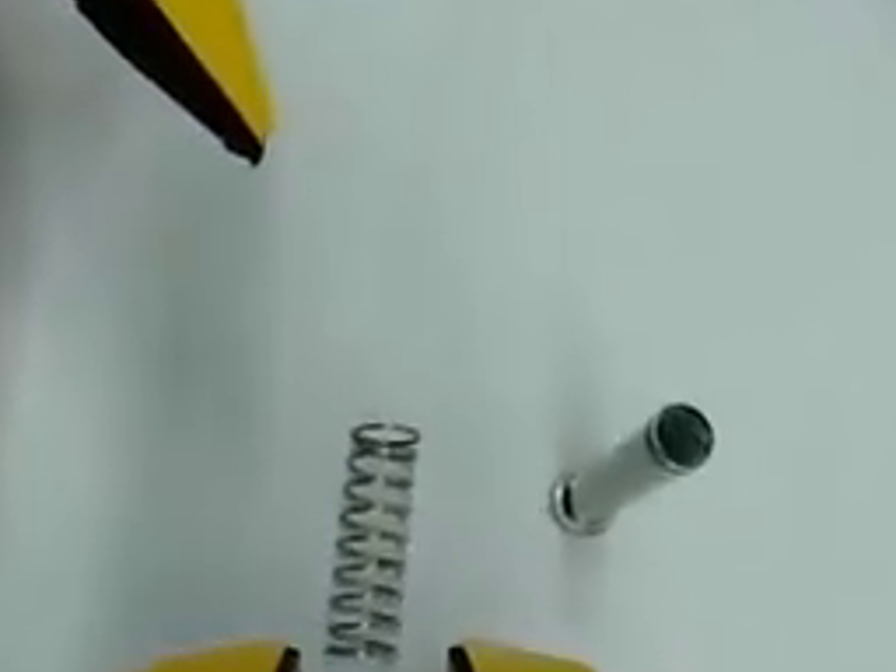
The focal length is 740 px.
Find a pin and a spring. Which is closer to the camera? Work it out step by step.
Pin: pixel (638, 470), depth ≈ 11.8 cm
Spring: pixel (376, 533), depth ≈ 16.1 cm
Depths: 11.8 < 16.1
Closer: pin
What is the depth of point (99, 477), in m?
0.166
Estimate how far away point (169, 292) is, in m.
0.186
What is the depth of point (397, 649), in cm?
15.0
